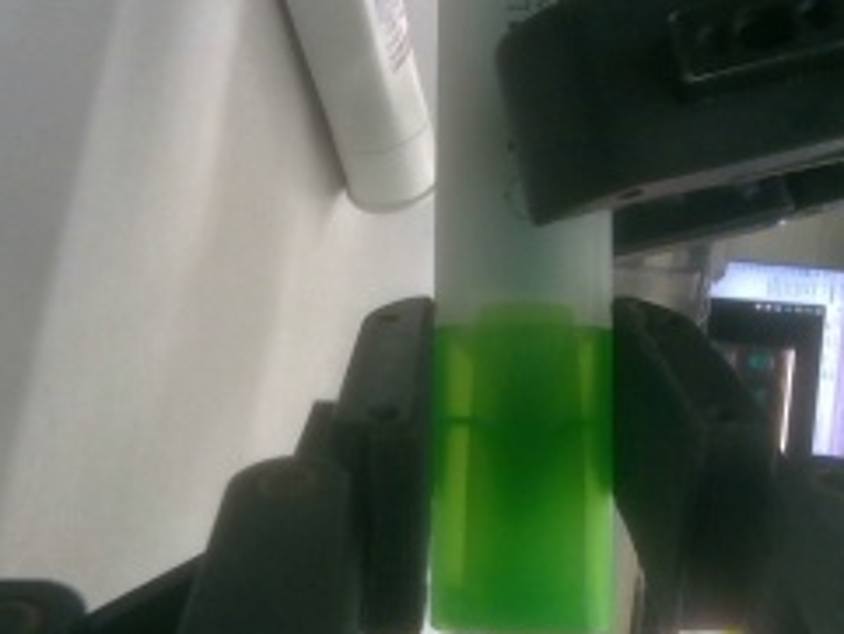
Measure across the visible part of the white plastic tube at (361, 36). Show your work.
Physical size ≈ 2.4 cm
Opposite edges: (304, 55), (407, 21)
Size in pixels = √((407 − 304)² + (55 − 21)²) = 108 px
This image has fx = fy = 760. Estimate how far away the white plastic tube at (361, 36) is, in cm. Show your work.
Distance from the camera = focal length × physical size / size in pixels = 760 × 2.4 / 108 = 16.9 cm
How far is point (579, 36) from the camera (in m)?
0.069
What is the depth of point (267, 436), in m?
0.178
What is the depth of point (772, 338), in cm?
161.3
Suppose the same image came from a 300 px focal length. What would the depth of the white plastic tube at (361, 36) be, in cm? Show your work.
Distance from the camera = focal length × physical size / size in pixels = 300 × 2.4 / 108 = 6.7 cm
